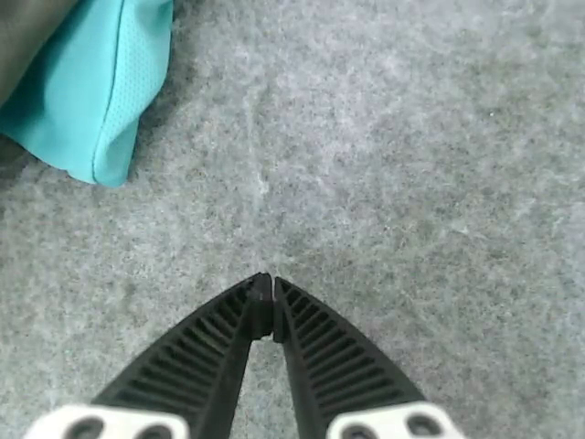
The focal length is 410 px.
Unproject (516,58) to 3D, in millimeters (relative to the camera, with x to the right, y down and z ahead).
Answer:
(83, -62, 159)

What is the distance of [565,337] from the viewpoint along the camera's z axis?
0.15 m

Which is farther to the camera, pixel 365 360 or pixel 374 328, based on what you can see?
pixel 374 328

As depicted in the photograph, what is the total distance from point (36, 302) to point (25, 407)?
1.65 inches

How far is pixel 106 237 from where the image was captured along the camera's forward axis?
0.17m

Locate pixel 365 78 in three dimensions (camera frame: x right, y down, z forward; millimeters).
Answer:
(25, -56, 163)

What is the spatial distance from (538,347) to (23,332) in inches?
7.86

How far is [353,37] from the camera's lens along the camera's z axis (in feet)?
0.54

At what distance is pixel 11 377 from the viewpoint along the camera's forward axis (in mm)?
165

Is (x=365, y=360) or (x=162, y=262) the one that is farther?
(x=162, y=262)

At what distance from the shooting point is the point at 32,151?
0.17 m

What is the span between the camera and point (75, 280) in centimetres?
16.7

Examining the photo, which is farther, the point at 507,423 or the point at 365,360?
the point at 507,423

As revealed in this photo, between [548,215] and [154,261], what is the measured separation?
0.15 meters

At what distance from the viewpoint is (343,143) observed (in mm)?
162

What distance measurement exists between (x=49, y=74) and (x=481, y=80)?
167mm

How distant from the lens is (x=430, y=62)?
16.1 centimetres

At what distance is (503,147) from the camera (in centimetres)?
15.7

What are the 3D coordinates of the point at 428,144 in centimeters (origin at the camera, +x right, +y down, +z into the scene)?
(4.9, -2.9, 15.9)

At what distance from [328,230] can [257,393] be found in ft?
0.22

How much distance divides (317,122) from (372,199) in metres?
0.04
